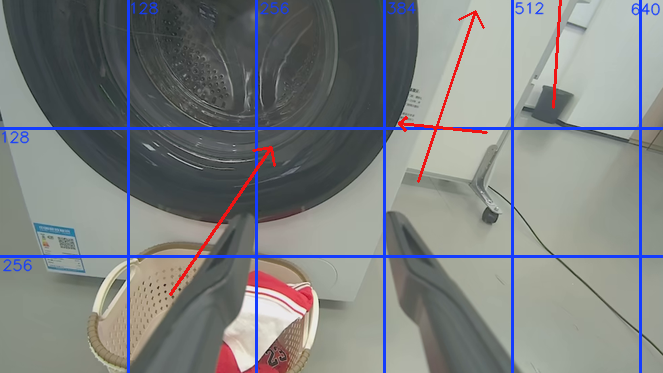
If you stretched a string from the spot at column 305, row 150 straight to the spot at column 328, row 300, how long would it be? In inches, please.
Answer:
about 13.4 in
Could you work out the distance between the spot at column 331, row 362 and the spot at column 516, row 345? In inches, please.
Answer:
about 14.4 in
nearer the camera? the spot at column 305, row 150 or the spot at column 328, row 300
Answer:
the spot at column 305, row 150
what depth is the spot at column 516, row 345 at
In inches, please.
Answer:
about 25.1 in
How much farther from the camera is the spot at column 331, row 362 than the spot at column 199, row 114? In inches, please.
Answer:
about 4.0 in
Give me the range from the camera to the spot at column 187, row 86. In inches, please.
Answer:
about 16.5 in
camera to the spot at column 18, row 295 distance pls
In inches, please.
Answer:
about 16.5 in
